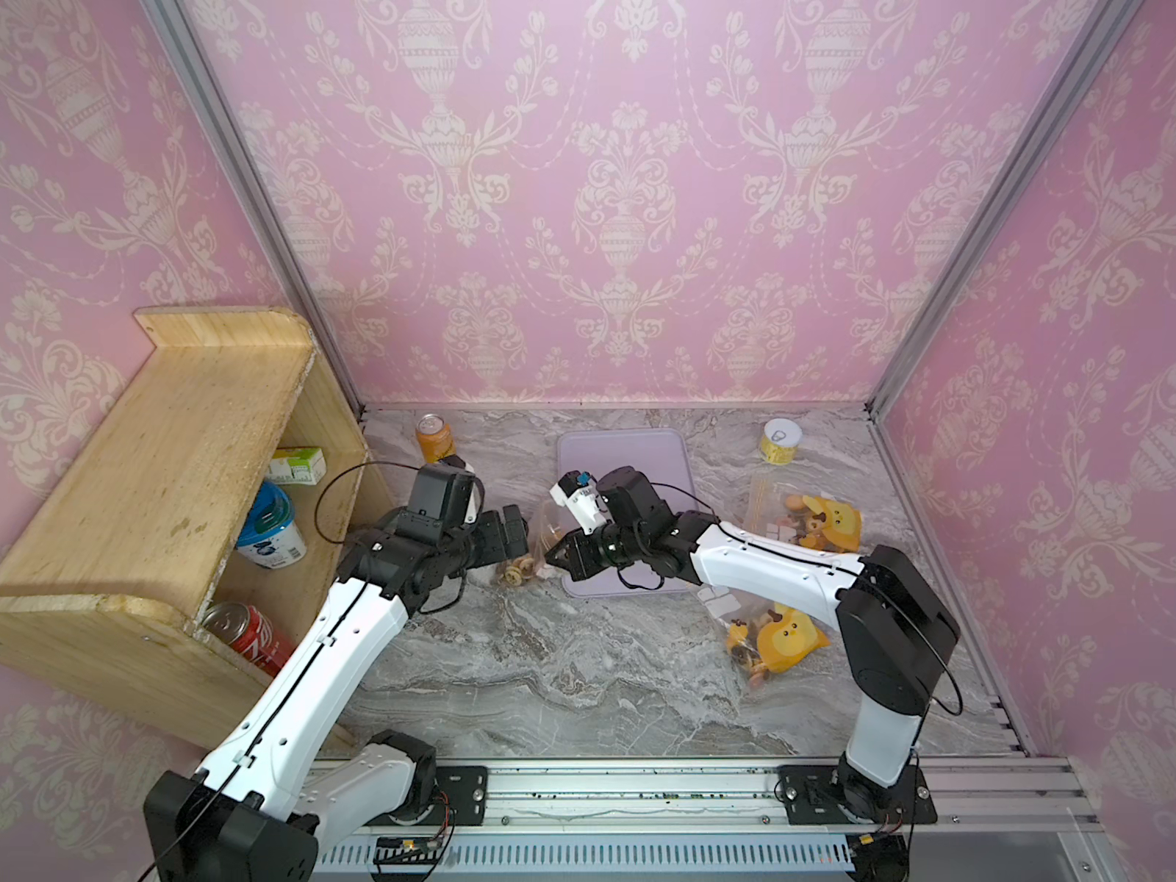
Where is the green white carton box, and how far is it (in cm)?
(288, 464), 79.3 cm
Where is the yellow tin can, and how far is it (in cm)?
(780, 439), 109.4 cm
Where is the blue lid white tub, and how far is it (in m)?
(269, 539), 0.683 m
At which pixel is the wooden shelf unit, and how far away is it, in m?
(230, 467), 0.582 m
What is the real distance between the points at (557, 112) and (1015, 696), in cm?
115.5
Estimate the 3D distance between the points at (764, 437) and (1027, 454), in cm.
41.9
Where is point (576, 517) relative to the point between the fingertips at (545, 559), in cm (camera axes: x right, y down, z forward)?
4.8, -7.1, -6.4
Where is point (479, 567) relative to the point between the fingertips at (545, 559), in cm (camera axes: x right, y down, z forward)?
-7.2, -1.7, -14.5
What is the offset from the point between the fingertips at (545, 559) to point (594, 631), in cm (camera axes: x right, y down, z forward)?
7.6, 13.4, 7.5
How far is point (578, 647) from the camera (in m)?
0.893
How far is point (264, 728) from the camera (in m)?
0.415
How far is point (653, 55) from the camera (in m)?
0.749
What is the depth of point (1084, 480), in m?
0.760
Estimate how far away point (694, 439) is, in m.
1.170
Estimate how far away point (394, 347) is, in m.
1.145
